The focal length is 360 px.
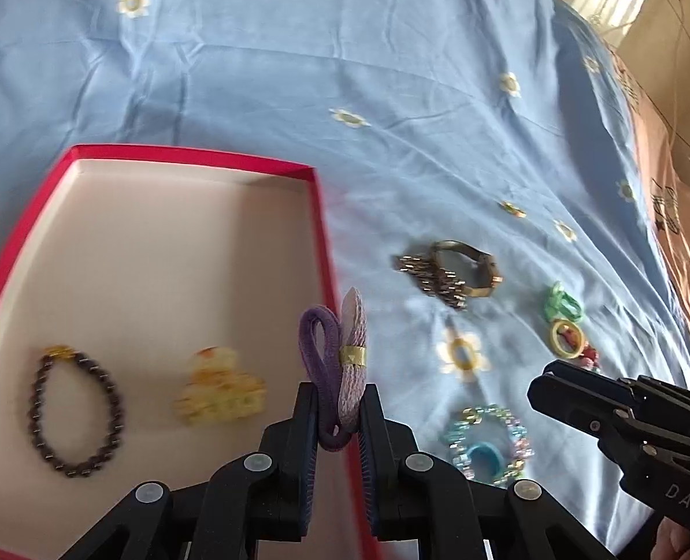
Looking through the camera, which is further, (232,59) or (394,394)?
(232,59)

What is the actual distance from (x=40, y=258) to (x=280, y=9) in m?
0.43

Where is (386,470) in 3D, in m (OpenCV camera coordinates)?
(0.010, 0.045, 0.076)

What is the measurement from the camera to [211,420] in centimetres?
16.2

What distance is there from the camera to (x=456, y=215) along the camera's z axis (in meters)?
0.33

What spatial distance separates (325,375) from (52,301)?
0.18 metres

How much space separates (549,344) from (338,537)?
23.9 centimetres

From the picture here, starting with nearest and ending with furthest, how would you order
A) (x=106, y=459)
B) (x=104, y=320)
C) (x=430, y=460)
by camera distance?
(x=430, y=460), (x=106, y=459), (x=104, y=320)

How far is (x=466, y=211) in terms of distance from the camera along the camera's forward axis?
0.35m

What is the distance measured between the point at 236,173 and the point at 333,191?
85 millimetres

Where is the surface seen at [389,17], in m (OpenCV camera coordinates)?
(0.070, -0.401, 0.432)

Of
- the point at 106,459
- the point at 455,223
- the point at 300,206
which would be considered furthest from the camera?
the point at 455,223

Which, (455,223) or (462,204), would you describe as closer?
(455,223)

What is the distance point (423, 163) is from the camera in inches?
15.24

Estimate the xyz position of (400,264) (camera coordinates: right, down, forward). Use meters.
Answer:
(0.044, -0.013, 0.283)

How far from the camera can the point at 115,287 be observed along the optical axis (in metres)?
0.19

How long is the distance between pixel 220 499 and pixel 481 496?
0.193 ft

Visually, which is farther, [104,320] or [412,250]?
[412,250]

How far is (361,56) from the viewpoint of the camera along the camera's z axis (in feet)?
1.44

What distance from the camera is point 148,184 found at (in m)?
0.25

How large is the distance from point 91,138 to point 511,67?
2.101 feet

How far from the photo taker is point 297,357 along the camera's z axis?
7.95 inches

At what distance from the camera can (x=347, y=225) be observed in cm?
29.4
